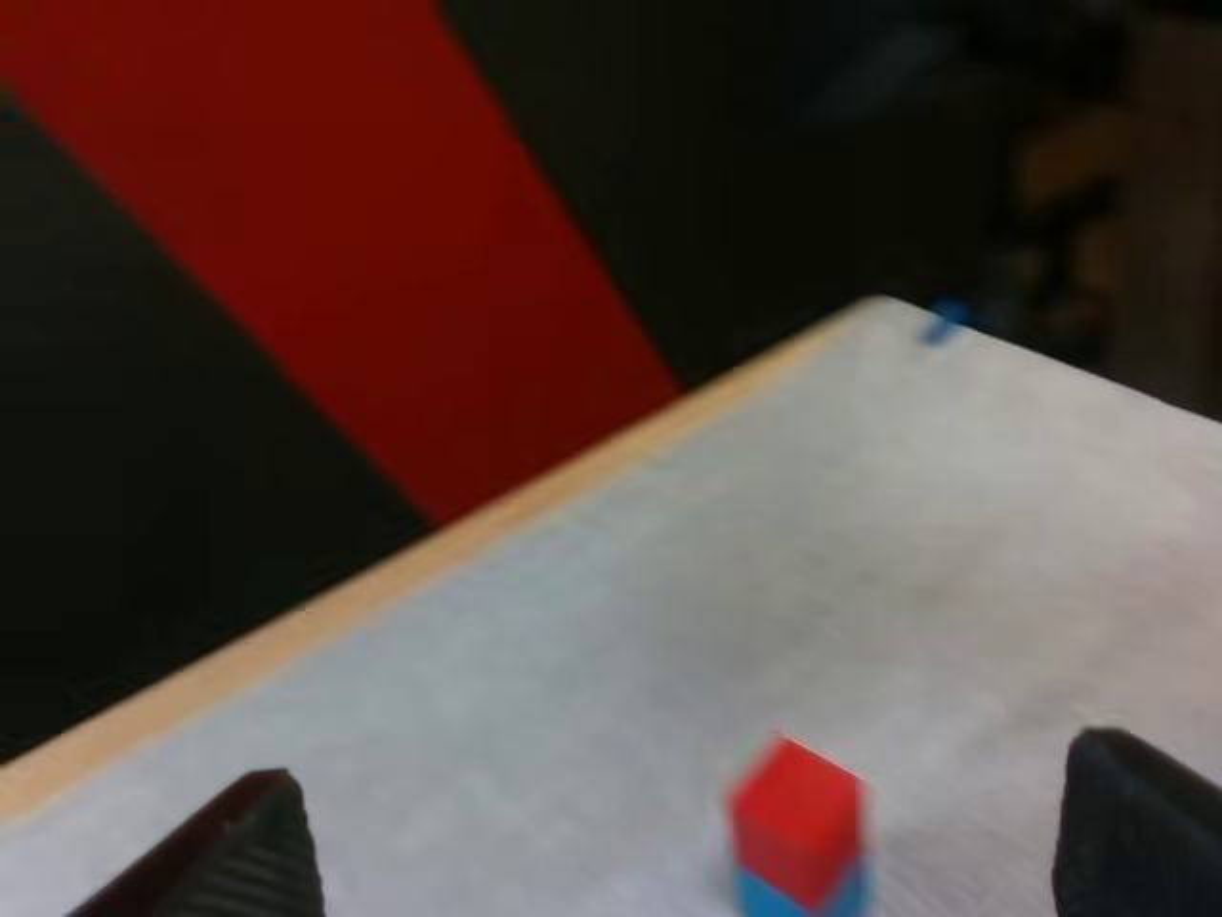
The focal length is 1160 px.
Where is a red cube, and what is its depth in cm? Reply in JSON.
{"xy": [797, 812], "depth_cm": 43.9}
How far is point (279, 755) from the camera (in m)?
0.61
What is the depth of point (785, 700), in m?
0.59
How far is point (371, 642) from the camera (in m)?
0.67
